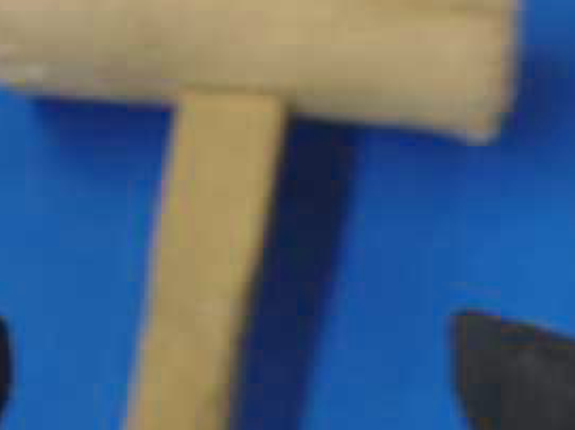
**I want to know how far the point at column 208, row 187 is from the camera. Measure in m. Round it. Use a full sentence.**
The distance from the camera to the point at column 208, row 187 is 0.27 m.

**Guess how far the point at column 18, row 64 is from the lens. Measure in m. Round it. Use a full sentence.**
Seen from the camera, the point at column 18, row 64 lies at a depth of 0.28 m.

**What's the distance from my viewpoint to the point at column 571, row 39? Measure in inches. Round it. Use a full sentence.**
The point at column 571, row 39 has a depth from the camera of 12 in.

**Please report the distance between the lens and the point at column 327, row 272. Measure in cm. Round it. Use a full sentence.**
The range from the camera to the point at column 327, row 272 is 28 cm.

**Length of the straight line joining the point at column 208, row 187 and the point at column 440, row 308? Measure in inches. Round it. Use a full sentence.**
A straight line from the point at column 208, row 187 to the point at column 440, row 308 would be 2 in long.

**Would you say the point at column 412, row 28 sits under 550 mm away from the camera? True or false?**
true

